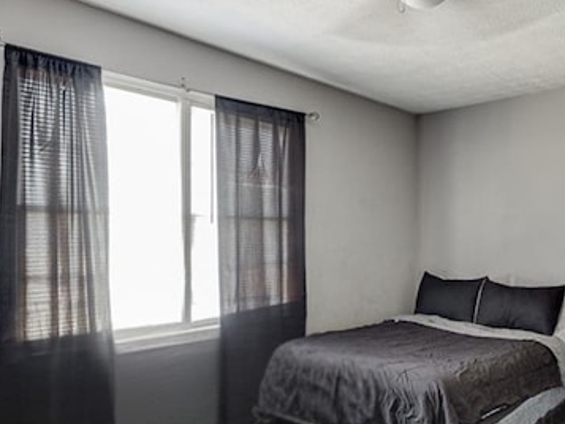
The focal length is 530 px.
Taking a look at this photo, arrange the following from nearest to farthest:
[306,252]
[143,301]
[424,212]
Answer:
[143,301], [306,252], [424,212]

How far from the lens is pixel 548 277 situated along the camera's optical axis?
3.99 m

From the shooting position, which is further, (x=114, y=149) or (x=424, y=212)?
(x=424, y=212)

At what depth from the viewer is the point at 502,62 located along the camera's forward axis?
338 centimetres

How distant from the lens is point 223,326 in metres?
3.32

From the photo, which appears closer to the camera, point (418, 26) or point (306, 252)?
point (418, 26)

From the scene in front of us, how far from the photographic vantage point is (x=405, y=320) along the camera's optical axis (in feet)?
13.6

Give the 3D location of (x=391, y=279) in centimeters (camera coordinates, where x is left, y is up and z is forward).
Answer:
(-99, -60, 466)

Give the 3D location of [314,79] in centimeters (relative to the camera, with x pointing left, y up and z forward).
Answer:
(-25, 101, 398)

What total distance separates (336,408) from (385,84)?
7.80 ft

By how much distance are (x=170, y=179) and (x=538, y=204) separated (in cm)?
288

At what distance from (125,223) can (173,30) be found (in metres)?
1.15

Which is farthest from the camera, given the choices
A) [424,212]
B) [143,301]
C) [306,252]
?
[424,212]

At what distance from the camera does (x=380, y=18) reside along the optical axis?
9.03ft

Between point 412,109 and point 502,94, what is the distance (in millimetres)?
857

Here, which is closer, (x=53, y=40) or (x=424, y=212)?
(x=53, y=40)

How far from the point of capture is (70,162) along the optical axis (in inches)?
106

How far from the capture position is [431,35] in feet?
9.72

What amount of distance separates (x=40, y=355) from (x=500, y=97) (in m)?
3.75

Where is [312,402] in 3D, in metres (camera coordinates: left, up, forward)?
(-0.18, -1.09, 3.04)

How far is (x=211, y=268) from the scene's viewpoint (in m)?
3.36

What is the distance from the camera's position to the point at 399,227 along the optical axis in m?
4.75

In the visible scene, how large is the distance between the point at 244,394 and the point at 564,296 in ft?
7.86
